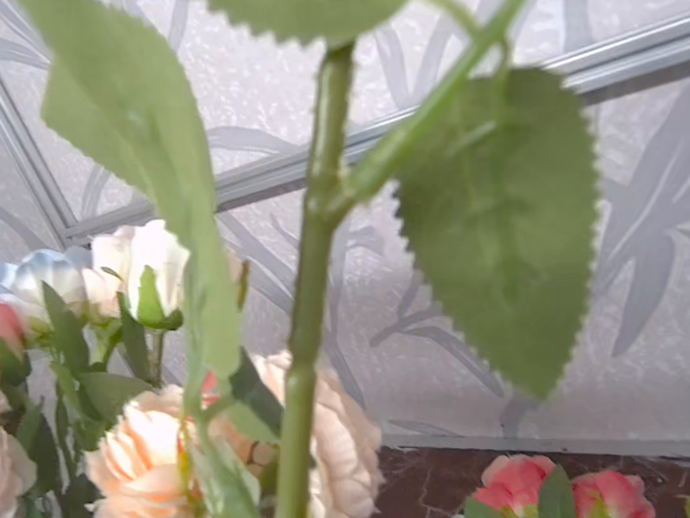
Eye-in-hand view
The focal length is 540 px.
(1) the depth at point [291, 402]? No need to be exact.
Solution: 7 centimeters
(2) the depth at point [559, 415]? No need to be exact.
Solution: 68 centimeters
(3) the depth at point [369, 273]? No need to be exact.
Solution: 70 centimeters
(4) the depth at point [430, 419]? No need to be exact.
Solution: 76 centimeters
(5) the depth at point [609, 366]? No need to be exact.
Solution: 63 centimeters
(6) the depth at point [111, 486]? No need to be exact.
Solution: 21 centimeters
